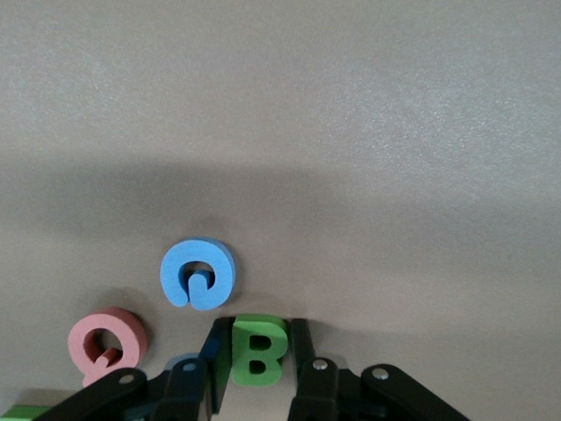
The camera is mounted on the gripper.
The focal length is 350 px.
Point (392, 42) appears at a camera distance of 14 centimeters.
The camera is separated from point (68, 222) by 15 centimeters.
Measured from the camera, point (133, 276) is 15 centimeters away.
Point (377, 194) appears at a camera distance of 14 centimeters.
Relative to the camera, point (187, 35) sits at a depth of 14 centimeters.
